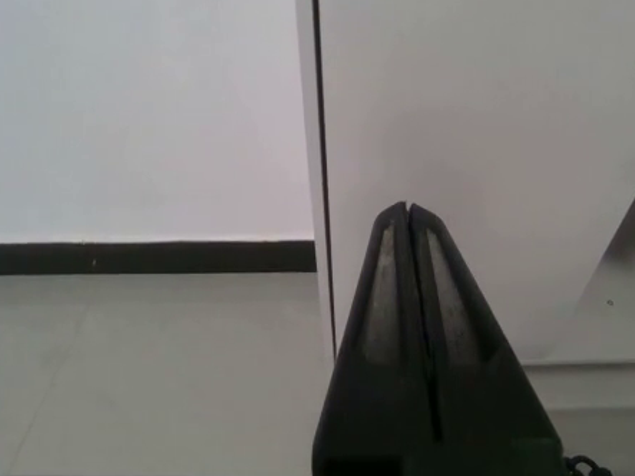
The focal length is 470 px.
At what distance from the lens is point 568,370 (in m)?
0.611

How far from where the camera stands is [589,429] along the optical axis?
22.93 inches

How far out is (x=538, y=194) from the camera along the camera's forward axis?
32.3cm

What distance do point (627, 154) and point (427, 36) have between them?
0.551ft

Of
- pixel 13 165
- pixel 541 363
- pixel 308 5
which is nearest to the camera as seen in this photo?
pixel 308 5

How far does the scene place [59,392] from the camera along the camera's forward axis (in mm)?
678

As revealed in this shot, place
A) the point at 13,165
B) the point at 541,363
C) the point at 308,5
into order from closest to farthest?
the point at 308,5 → the point at 541,363 → the point at 13,165

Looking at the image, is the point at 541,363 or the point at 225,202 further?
the point at 225,202

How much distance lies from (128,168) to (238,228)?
0.170m

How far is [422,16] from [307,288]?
1.820 feet

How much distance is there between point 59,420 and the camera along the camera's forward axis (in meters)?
0.651

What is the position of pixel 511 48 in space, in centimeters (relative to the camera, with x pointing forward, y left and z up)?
(24.9, -10.7, 10.5)

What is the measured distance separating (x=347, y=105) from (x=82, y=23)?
402 mm

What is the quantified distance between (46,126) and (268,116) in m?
0.280

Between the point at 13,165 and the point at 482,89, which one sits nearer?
the point at 482,89

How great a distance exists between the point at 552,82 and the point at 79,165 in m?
0.608

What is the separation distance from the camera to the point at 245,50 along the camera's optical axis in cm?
53.8

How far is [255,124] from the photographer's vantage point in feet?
1.978

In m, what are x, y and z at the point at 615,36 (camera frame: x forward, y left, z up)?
(0.243, -0.165, 0.112)

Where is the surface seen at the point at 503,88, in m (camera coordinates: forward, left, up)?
(0.266, -0.109, 0.088)

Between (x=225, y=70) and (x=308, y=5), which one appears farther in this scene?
(x=225, y=70)

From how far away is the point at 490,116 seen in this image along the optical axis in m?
0.280

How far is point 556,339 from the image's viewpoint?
1.518 ft
